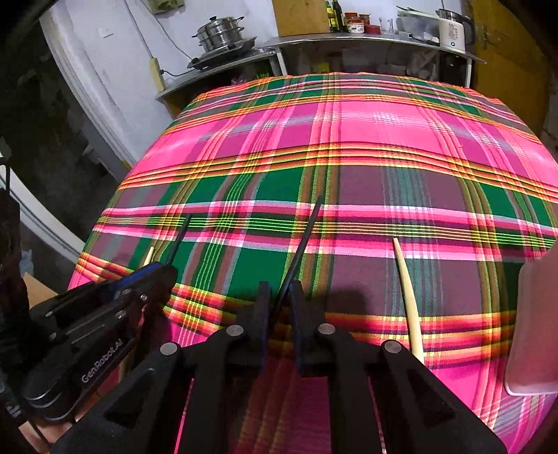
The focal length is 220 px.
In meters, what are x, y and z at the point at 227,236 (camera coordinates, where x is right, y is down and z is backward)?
(-0.037, 0.002, -0.160)

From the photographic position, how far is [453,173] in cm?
13.3

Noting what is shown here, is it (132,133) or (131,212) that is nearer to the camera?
(131,212)

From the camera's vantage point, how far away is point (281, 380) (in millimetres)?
98

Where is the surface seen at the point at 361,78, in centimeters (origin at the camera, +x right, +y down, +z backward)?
(14.6, -27.0, -27.8)

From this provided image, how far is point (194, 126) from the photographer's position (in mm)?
312

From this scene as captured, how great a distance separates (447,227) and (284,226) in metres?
0.119

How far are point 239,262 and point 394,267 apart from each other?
10.1 centimetres

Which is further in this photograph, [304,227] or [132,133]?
[132,133]

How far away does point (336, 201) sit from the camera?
149 millimetres

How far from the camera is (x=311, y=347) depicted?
71mm

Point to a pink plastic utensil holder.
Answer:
(534,332)

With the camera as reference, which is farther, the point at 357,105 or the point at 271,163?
the point at 357,105

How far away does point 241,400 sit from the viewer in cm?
9.5

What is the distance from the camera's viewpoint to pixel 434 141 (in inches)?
6.14

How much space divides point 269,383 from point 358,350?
63 mm

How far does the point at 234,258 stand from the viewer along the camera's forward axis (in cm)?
14.8

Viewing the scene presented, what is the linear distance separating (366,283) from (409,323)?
0.036 metres
